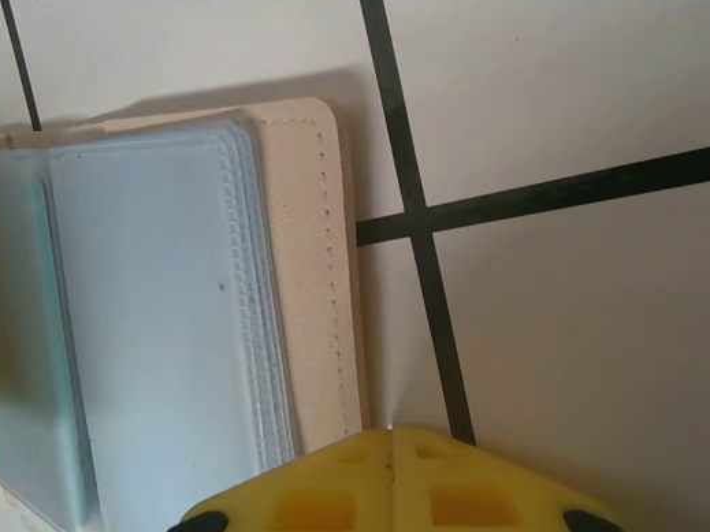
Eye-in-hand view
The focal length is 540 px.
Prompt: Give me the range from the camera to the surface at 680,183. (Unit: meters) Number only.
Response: 0.062

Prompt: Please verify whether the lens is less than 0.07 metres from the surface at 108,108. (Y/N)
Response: N

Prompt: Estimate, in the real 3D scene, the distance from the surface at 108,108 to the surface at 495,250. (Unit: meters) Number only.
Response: 0.091

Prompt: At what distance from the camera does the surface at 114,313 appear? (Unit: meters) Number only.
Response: 0.117

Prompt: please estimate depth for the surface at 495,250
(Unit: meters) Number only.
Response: 0.076

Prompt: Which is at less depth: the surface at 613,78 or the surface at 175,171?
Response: surface at 613,78

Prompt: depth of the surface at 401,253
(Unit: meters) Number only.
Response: 0.085

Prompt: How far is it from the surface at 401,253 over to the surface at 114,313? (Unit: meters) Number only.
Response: 0.068

